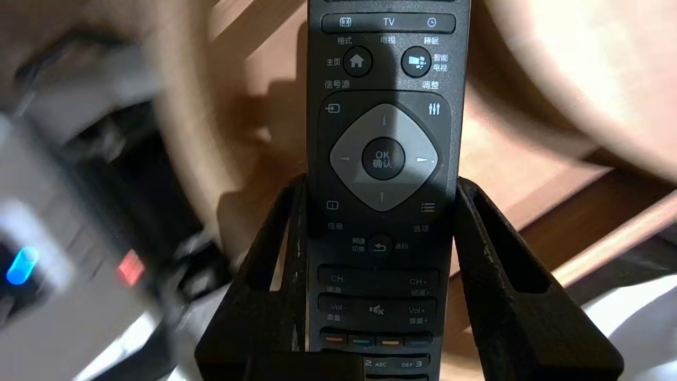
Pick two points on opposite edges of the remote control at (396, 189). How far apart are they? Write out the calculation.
Actual span ≈ 3.8 cm
Edge pixels: (309, 189), (455, 190)
Span in pixels = sqrt((455 - 309)^2 + (190 - 189)^2) = 146 px
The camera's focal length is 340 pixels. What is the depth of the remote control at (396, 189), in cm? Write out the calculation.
Depth = focal length * actual span / span in pixels = 340 * 3.8 / 146 = 8.8 cm
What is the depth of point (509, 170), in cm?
28.2
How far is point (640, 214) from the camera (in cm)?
22.6
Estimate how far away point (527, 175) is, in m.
0.28
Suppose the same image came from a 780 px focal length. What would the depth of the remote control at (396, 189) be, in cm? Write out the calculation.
Depth = focal length * actual span / span in pixels = 780 * 3.8 / 146 = 20.3 cm
